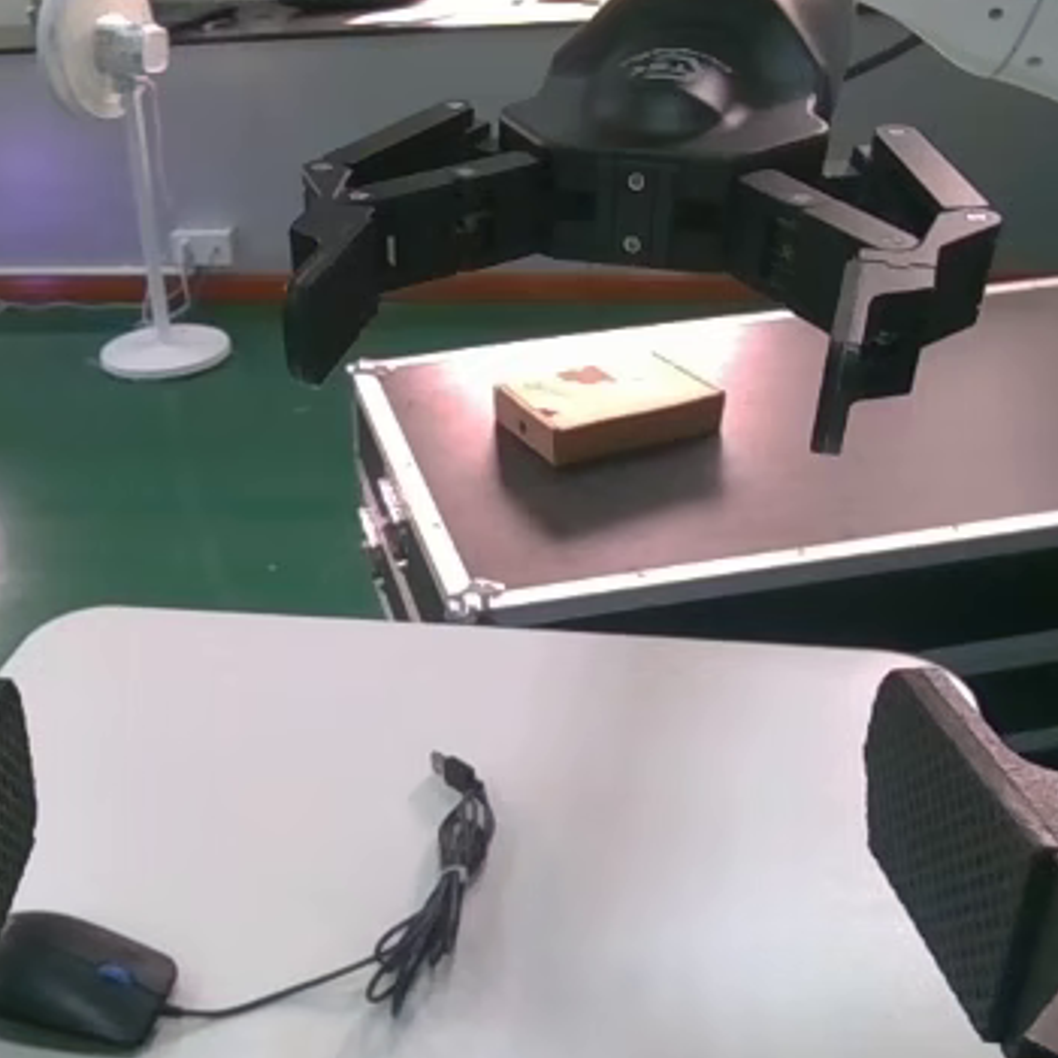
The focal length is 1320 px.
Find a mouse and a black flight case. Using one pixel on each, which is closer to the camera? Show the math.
Mouse: pixel (80, 977), depth ≈ 58.5 cm
Black flight case: pixel (1014, 451), depth ≈ 158.2 cm
Compare the depths: 58.5 < 158.2
Closer to the camera: mouse
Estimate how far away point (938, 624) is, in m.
1.47
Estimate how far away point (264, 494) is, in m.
2.93
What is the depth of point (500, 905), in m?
0.64
